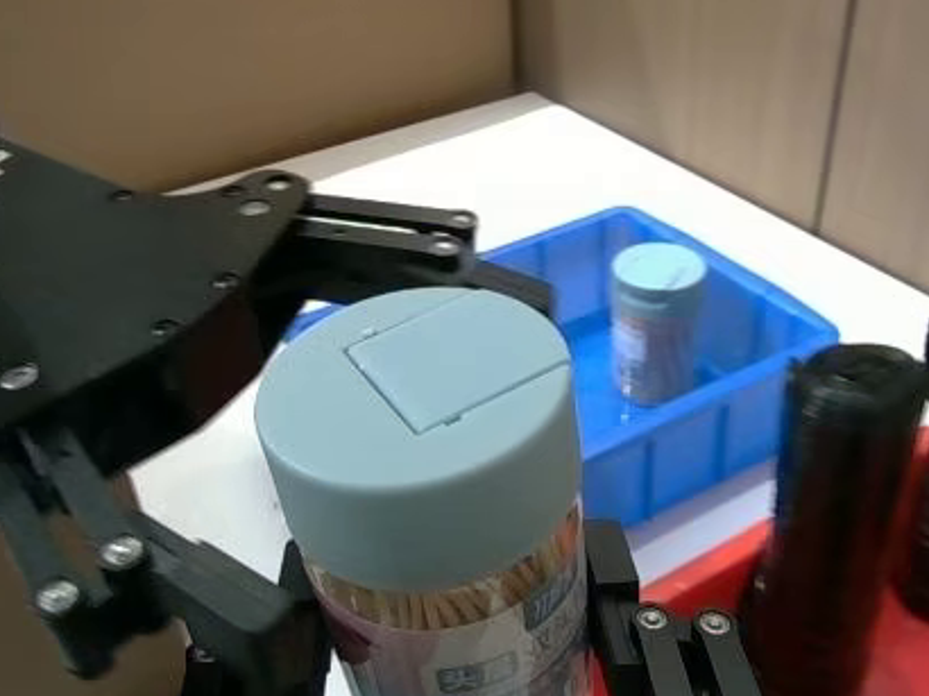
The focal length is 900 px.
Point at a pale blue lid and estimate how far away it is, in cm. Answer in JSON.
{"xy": [418, 416], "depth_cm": 12.3}
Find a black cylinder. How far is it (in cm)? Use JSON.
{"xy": [855, 400], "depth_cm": 26.2}
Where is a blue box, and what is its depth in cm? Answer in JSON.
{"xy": [653, 456], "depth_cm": 41.3}
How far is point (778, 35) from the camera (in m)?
0.62
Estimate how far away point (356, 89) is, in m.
0.85
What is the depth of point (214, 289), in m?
0.17
